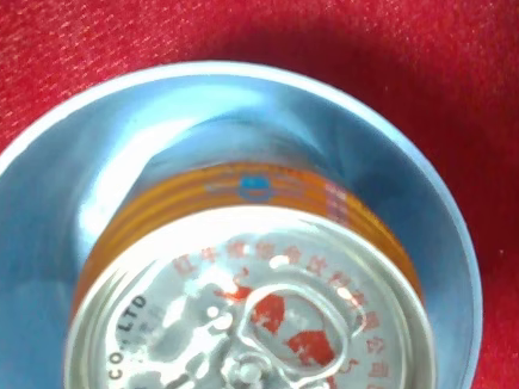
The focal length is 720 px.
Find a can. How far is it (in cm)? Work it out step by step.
Pixel: (249, 350)
Endpoints: (67, 344), (432, 344)
Size in the image = 432 - 67 = 365 px
Real size ≈ 5.8 cm
Depth = focal length · real size / size in the image = 720 · 5.8 / 365 = 11.4 cm
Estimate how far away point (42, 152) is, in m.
0.161
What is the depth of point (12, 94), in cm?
19.7
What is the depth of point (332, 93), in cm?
13.9
